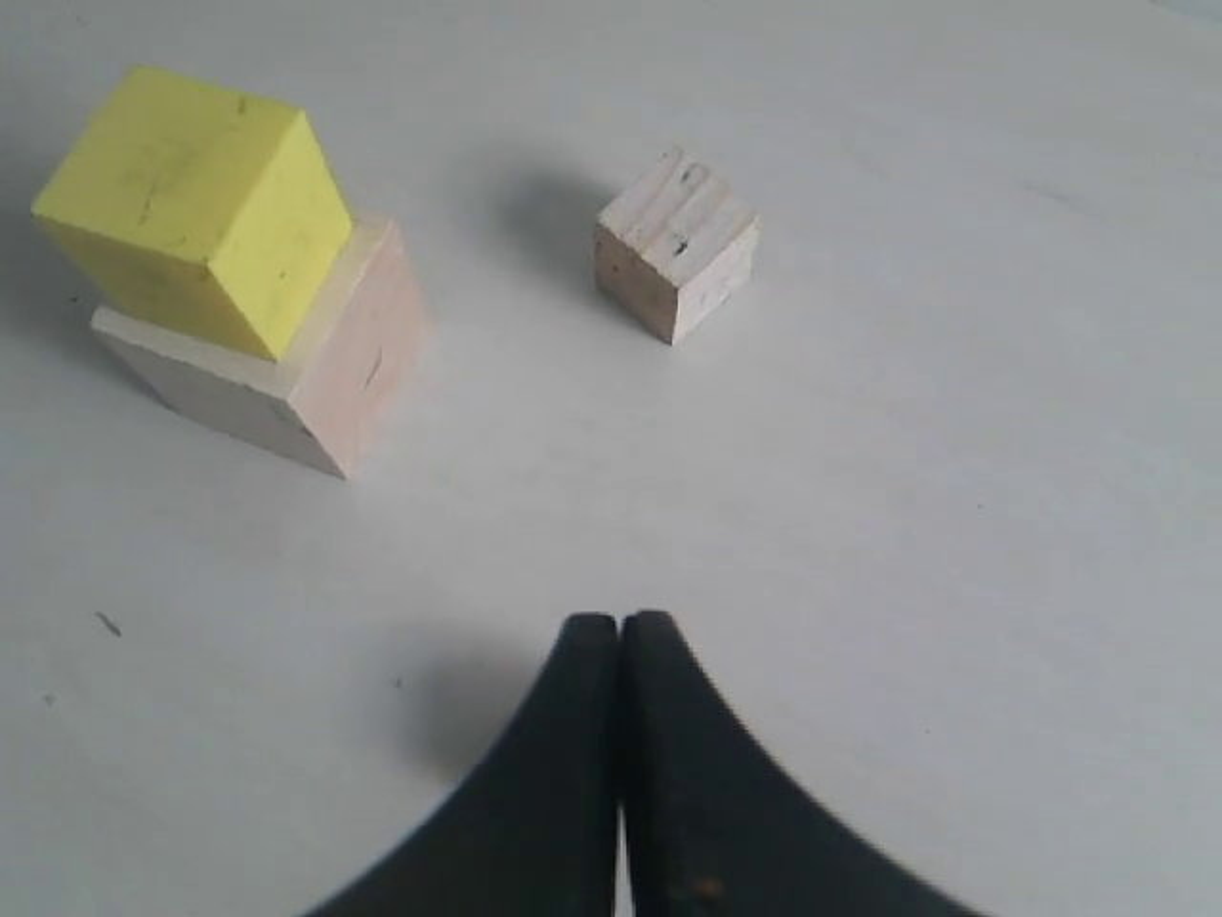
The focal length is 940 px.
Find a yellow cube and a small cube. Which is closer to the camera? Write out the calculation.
Yellow cube: pixel (197, 201), depth: about 27.5 cm
Small cube: pixel (676, 237), depth: about 37.6 cm
Compare the depths: 27.5 < 37.6
Closer to the camera: yellow cube
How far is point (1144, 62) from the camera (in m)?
0.473
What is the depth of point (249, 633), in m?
0.364
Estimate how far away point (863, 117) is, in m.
0.461
